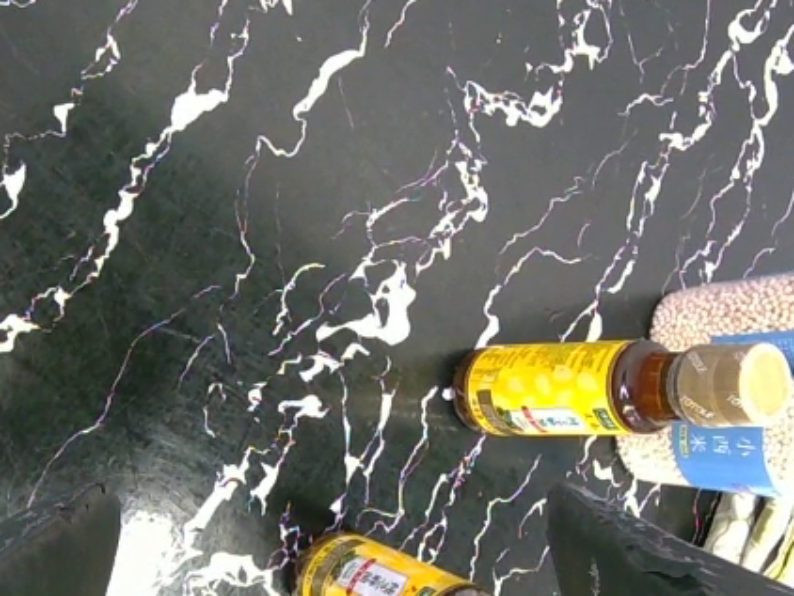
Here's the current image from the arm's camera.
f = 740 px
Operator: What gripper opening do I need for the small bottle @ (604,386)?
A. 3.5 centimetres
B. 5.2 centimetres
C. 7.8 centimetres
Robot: A. 3.5 centimetres
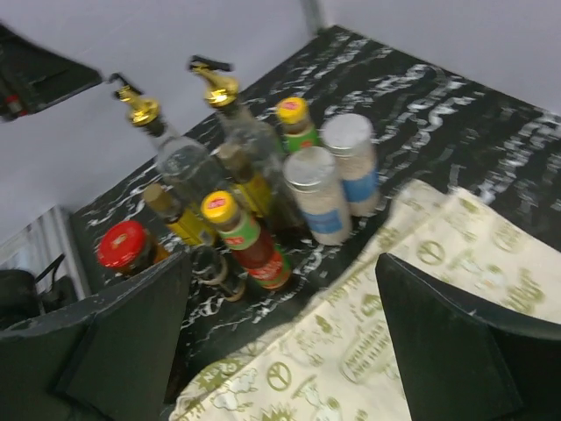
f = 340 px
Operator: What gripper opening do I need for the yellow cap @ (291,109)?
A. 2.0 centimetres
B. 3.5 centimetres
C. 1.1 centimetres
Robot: B. 3.5 centimetres
